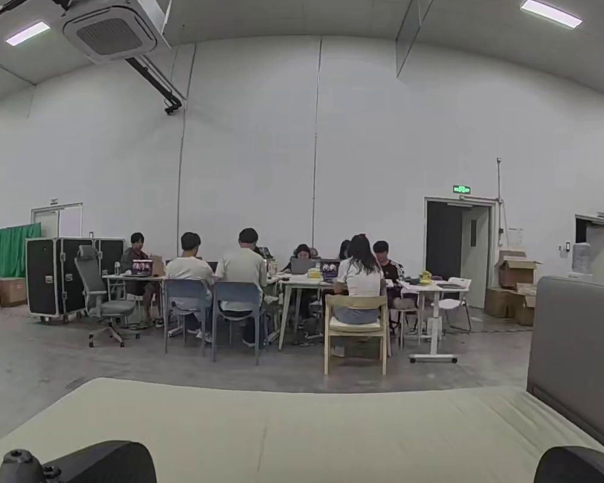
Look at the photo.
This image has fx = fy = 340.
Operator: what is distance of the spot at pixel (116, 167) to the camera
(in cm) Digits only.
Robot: 618.3
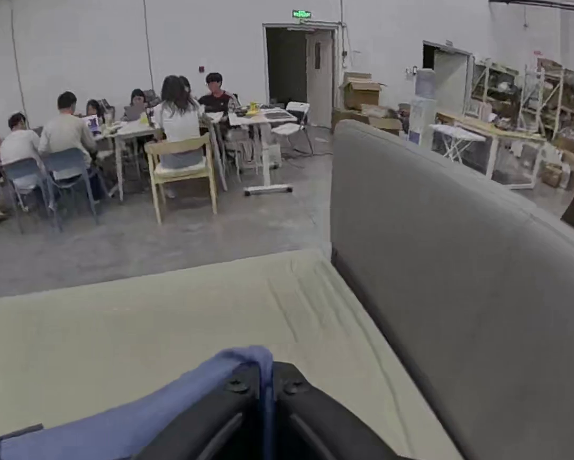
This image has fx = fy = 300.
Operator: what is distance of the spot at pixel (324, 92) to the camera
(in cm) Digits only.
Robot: 593.8
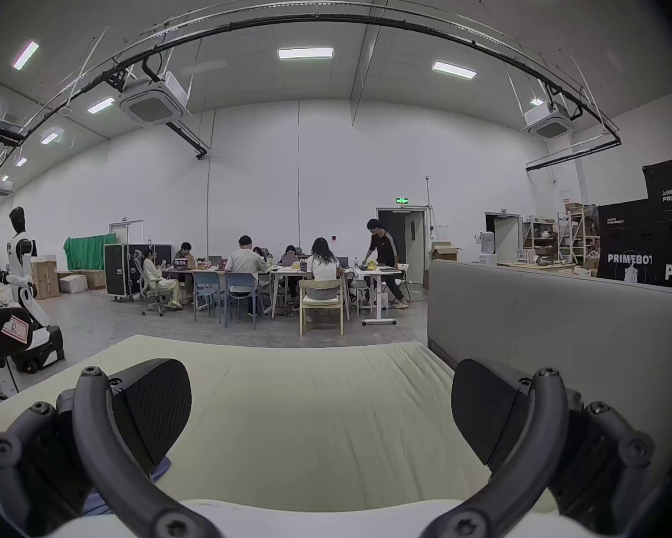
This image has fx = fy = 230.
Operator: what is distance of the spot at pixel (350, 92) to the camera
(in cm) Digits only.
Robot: 530.9
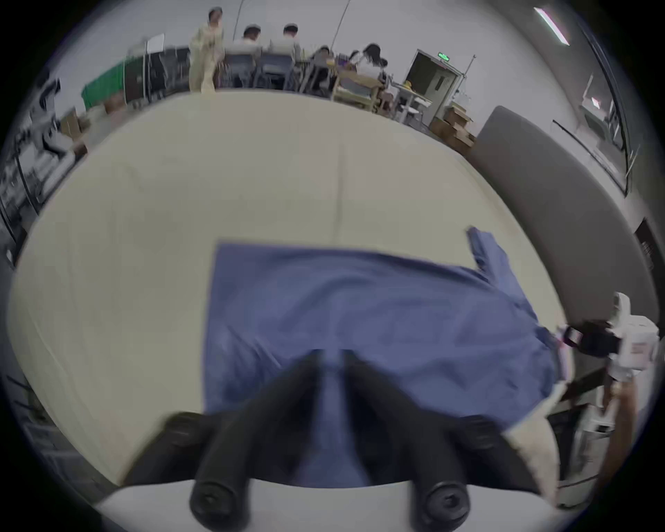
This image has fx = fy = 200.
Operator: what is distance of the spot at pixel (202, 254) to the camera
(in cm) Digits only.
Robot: 18.9
